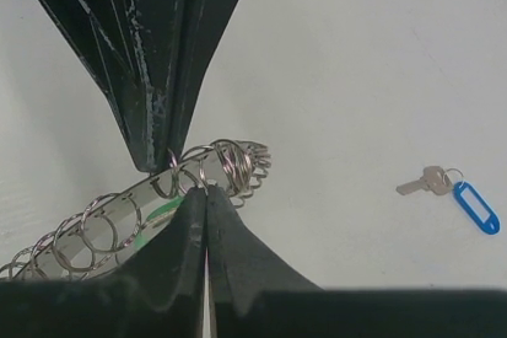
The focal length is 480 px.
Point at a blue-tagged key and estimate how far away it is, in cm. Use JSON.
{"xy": [467, 194], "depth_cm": 39.0}
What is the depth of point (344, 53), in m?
0.429
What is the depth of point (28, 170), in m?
0.303
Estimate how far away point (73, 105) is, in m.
0.332
